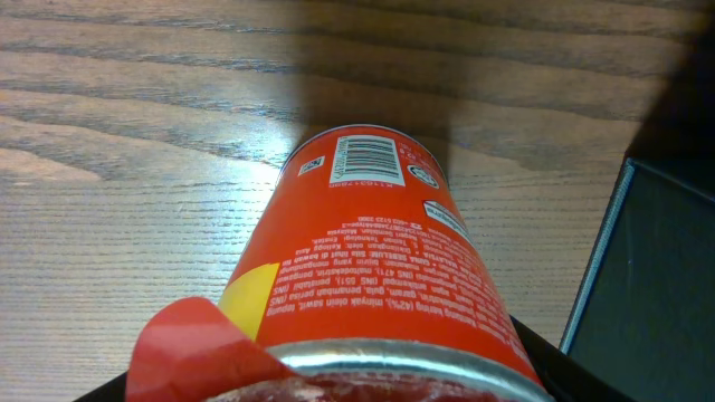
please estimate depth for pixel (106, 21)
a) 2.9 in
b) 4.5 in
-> b
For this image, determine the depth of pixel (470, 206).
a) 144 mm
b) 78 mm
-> a
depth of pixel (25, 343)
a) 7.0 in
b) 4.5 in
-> a
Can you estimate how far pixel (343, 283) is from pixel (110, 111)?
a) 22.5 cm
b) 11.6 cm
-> b
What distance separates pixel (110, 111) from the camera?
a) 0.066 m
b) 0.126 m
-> b
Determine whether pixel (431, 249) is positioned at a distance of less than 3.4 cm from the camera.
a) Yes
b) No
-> b
